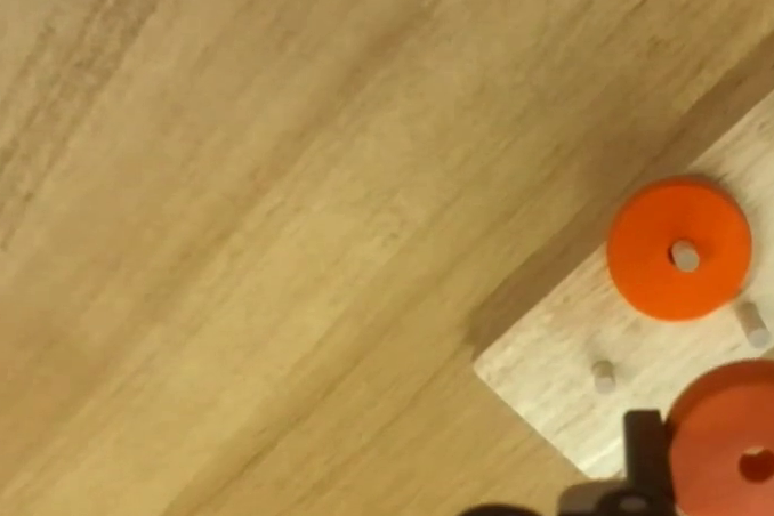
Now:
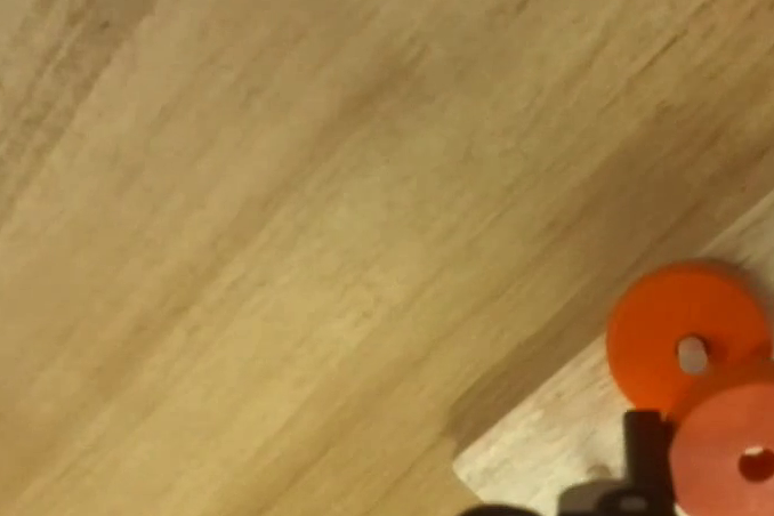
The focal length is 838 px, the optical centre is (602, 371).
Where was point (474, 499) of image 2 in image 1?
[493, 401]
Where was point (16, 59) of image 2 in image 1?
[67, 7]
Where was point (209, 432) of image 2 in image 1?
[250, 349]
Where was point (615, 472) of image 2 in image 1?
[620, 368]
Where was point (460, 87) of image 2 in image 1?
[475, 26]
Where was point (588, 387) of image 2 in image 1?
[592, 291]
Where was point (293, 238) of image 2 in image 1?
[326, 167]
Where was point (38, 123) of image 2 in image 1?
[88, 67]
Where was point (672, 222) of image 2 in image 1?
[664, 143]
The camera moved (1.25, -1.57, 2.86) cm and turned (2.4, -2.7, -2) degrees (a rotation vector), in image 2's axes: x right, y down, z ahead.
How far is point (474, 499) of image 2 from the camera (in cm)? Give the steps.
Match in image 1: (493, 401)
Lens distortion: small
With the camera's turn undone = (493, 401) rotated by (-2.4, 2.7, 2) degrees = (531, 433)
Shift in y = 433 − 499 = -66 px
Pixels from centre = 433 − 371 = 62 px
Depth = (focal length × move down − pixels from centre × move ahead) ÷ shift = (838 × (-1.57) − 62 × 2.86) ÷ (-66) = (-1315.66 − 177.32) ÷ (-66) = -1492.98 ÷ (-66) = 22.6 cm
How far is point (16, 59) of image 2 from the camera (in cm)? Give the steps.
Match in image 1: (67, 7)
Lens distortion: small
With the camera's turn undone = (67, 7) rotated by (-2.4, 2.7, 2) degrees = (141, 40)
Shift in x = 141 − 16 = 125 px
Pixels from centre = 141 − 602 = -461 px
Depth = (focal length × move right − pixels from centre × move ahead) ÷ shift = (838 × 1.25 − (-461) × 2.86) ÷ 125 = (1047.5 − (-1318.46)) ÷ 125 = 2365.96 ÷ 125 = 18.9 cm
